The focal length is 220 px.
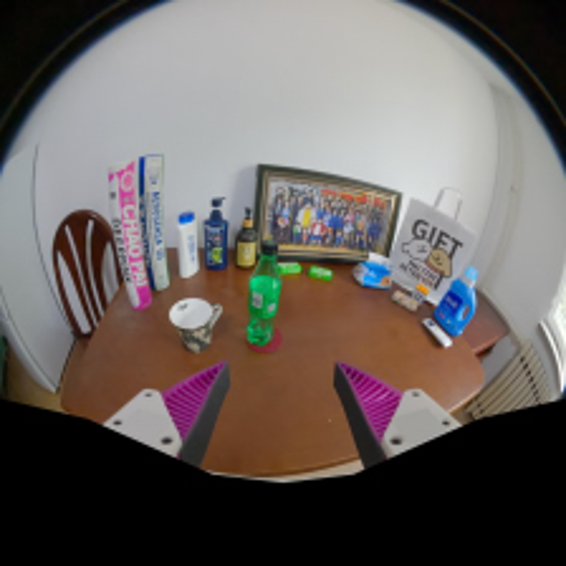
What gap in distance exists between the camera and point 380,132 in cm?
68.7

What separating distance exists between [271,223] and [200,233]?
288 mm

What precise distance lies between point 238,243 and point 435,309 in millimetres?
761

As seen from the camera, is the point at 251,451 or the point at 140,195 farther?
the point at 140,195

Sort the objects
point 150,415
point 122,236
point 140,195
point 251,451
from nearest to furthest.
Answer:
1. point 150,415
2. point 251,451
3. point 122,236
4. point 140,195

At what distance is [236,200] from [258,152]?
7.90 inches

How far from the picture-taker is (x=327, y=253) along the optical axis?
2.888 ft

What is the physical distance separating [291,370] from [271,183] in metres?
0.60

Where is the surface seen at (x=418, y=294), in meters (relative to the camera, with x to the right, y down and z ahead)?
(0.512, 0.046, 0.728)

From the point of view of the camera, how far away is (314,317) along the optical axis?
61.4 centimetres

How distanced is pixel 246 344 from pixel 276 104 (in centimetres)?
77.6

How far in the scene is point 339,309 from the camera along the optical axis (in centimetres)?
65.8

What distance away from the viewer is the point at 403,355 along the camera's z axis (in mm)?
523

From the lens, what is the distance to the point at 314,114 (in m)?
0.63

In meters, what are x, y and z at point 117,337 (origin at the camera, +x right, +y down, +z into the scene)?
(-0.419, 0.139, 0.426)

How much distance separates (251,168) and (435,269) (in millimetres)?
792

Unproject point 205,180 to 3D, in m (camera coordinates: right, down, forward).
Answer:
(-0.281, -0.369, 0.708)

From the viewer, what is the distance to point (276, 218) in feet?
2.56

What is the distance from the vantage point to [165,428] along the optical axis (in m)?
0.07

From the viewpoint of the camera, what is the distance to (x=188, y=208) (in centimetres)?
75.2

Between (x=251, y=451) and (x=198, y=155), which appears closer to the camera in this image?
(x=251, y=451)

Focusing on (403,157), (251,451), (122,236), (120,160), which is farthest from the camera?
(403,157)

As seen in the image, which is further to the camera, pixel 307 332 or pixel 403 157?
pixel 403 157
